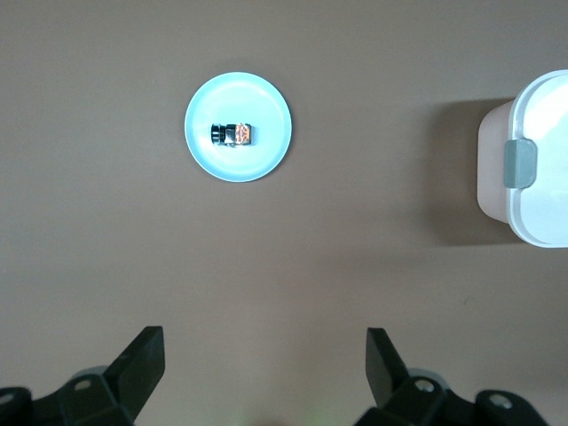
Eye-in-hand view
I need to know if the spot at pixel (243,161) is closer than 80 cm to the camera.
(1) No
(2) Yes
2

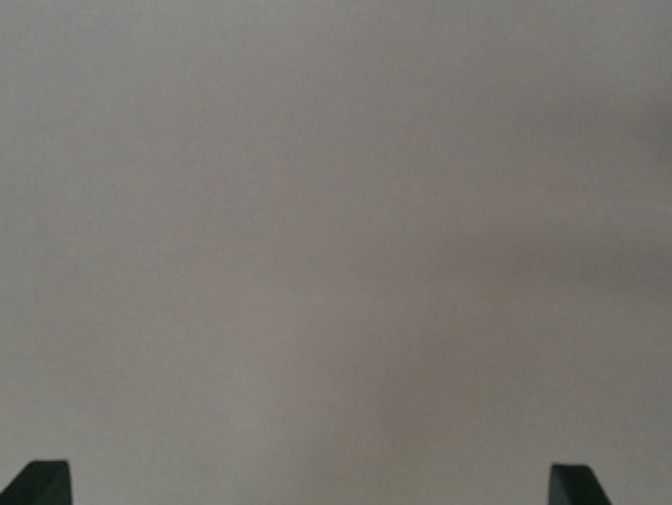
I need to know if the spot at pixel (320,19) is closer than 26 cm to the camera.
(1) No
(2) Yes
1

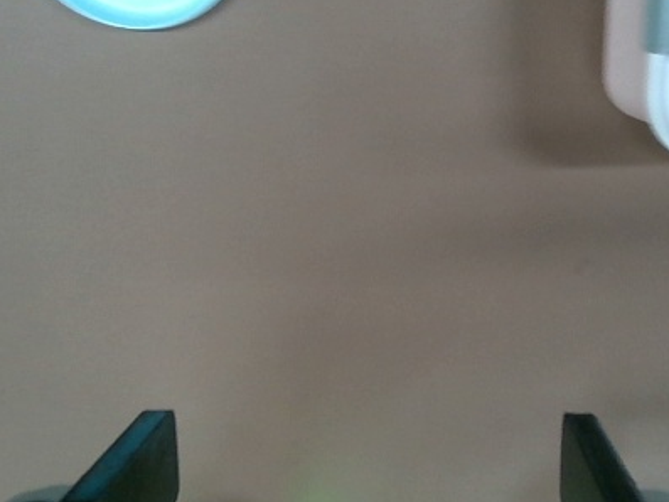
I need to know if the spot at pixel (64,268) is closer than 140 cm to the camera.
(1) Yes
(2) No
1

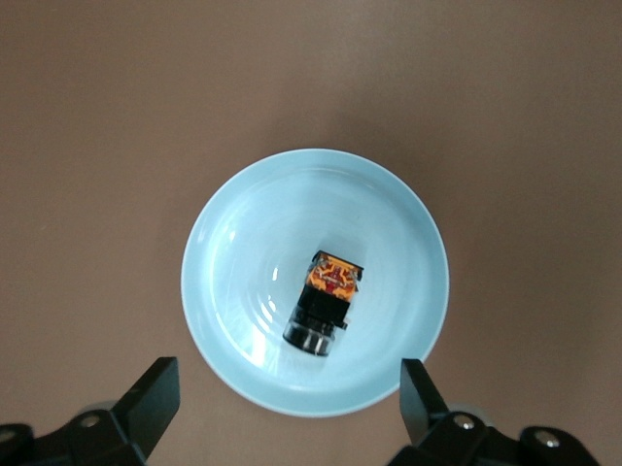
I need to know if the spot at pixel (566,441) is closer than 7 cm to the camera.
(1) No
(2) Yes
1

